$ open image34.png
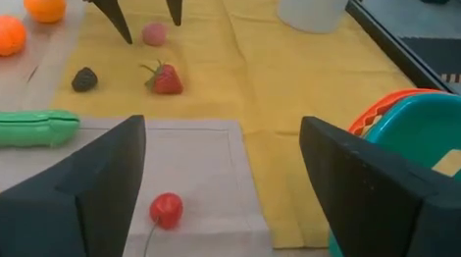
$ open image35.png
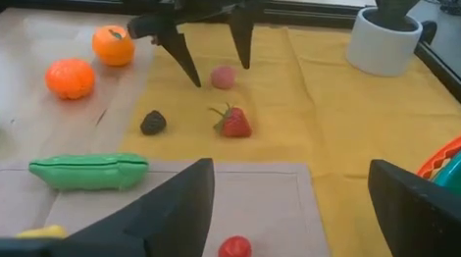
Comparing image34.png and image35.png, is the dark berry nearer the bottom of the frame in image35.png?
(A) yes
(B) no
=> A
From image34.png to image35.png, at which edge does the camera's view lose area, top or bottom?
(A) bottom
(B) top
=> A
